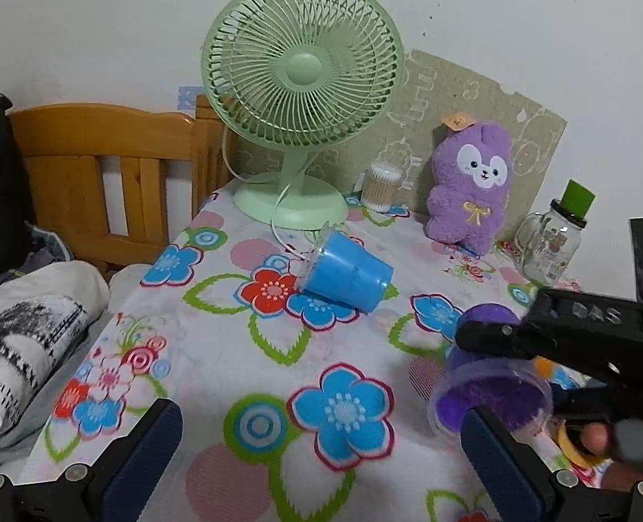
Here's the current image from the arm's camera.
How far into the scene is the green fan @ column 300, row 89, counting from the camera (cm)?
roughly 31.4 centimetres

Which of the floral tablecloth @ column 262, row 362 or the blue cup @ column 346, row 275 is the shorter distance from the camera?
the floral tablecloth

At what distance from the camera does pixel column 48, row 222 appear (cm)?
roughly 62.7 centimetres

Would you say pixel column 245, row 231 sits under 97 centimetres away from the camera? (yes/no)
yes

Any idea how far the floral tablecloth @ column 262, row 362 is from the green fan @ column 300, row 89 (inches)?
roughly 10.5 inches

